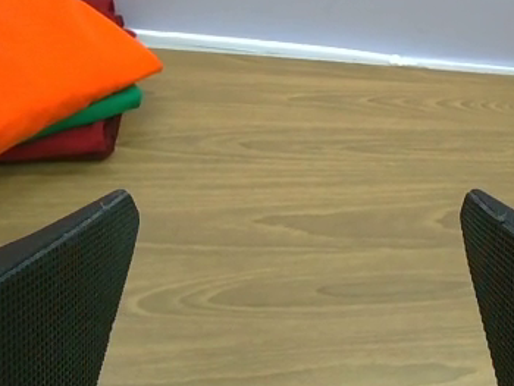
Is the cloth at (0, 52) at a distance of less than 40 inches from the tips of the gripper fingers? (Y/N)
Y

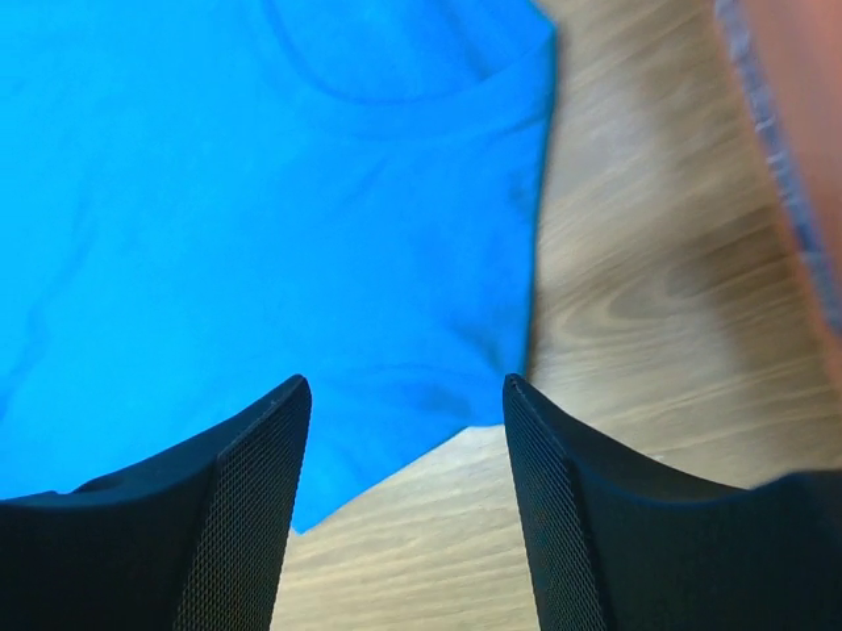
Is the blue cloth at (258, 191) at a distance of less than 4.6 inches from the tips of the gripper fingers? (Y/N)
N

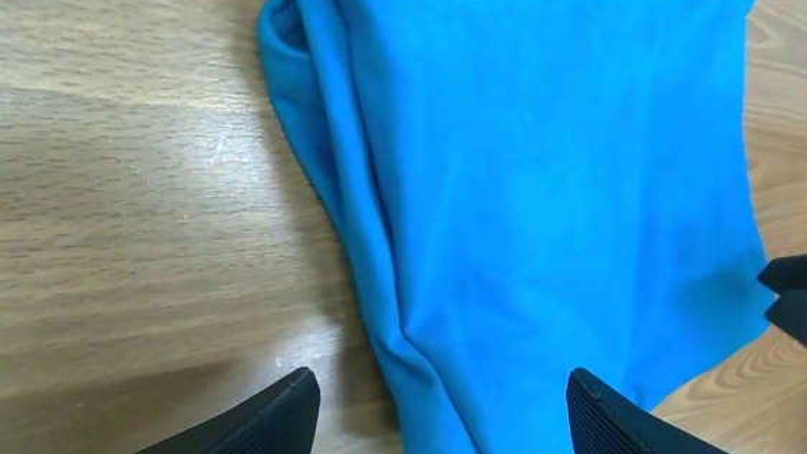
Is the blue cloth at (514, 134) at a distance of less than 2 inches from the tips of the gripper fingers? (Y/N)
N

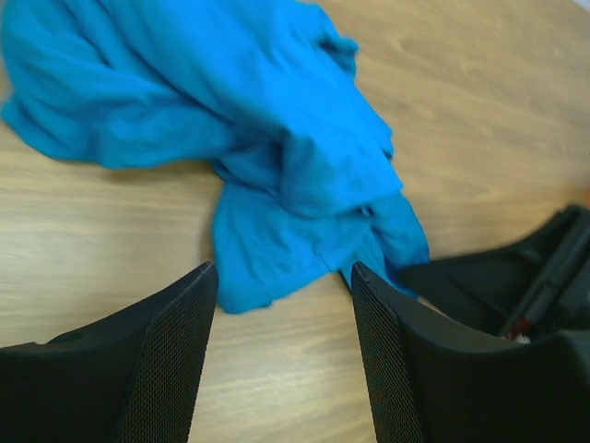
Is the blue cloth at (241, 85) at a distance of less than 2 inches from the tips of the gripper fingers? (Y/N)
N

